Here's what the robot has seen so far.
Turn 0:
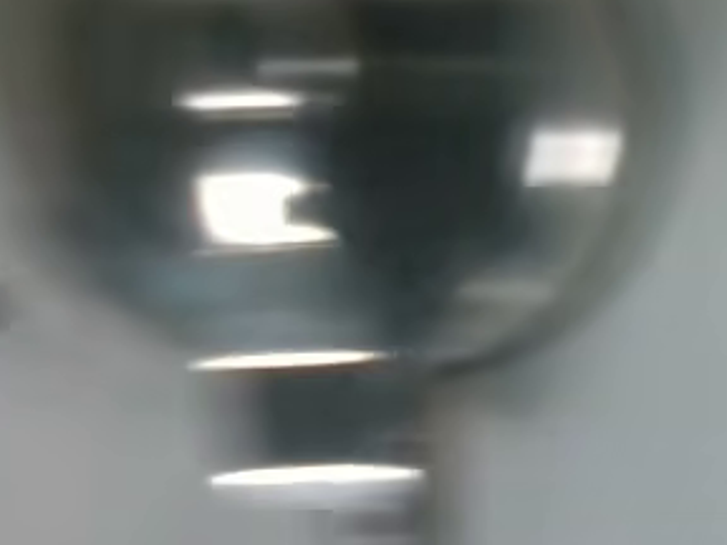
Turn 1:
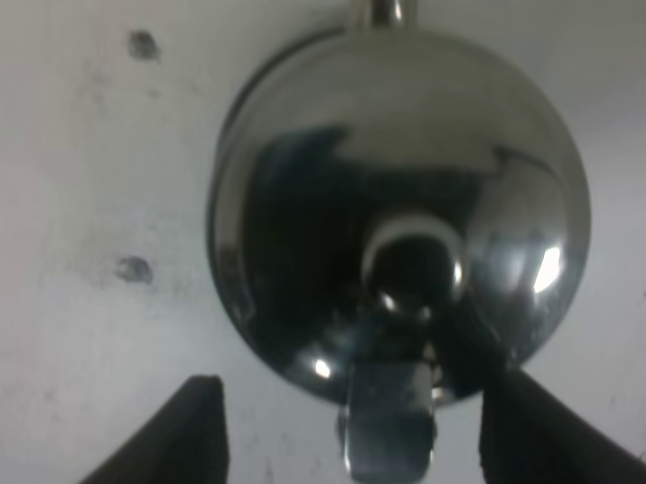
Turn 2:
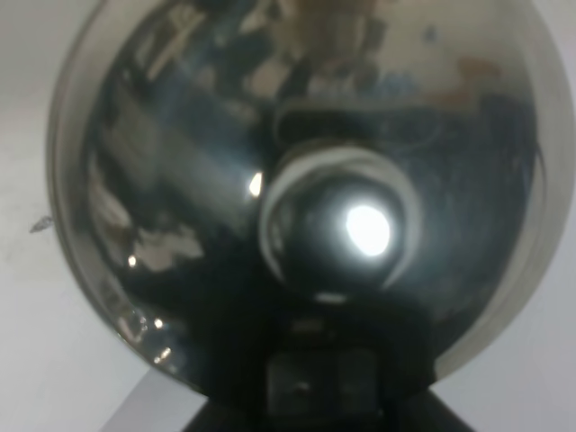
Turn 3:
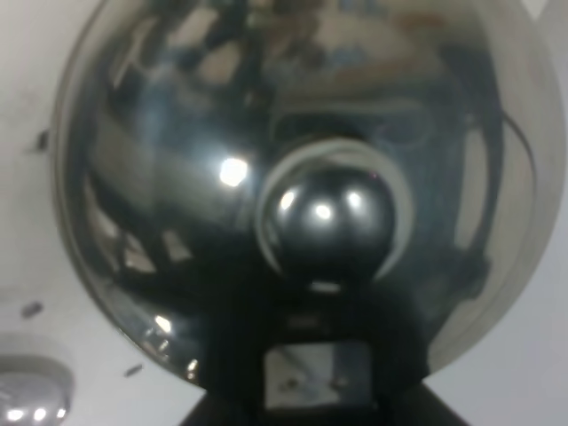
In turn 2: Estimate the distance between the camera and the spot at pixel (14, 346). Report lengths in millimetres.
That's 383 millimetres.
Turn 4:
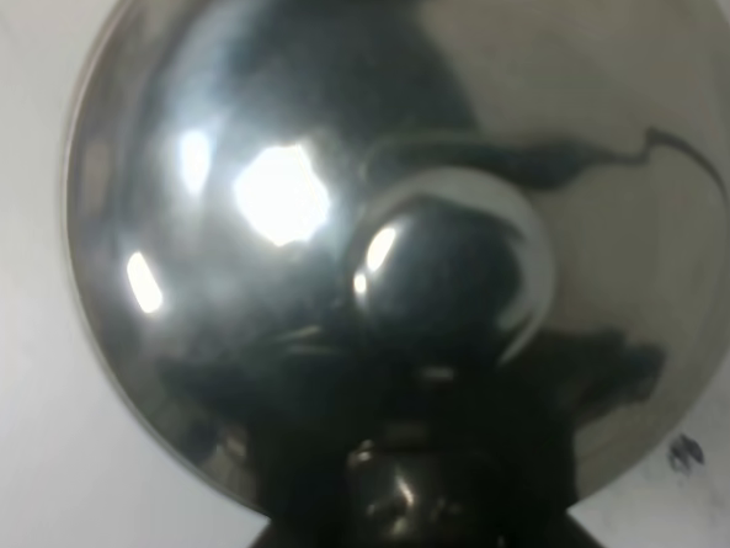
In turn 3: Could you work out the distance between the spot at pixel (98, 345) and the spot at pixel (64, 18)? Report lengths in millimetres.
Around 192 millimetres.
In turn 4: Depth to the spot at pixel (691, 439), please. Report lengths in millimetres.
Looks like 226 millimetres.
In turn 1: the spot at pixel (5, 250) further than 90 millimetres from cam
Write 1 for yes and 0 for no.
1
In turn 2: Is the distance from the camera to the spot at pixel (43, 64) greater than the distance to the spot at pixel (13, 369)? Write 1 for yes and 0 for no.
0
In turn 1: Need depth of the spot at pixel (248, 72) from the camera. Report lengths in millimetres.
The spot at pixel (248, 72) sits about 205 millimetres away.
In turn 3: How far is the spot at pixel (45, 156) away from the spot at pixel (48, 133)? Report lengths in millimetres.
10 millimetres
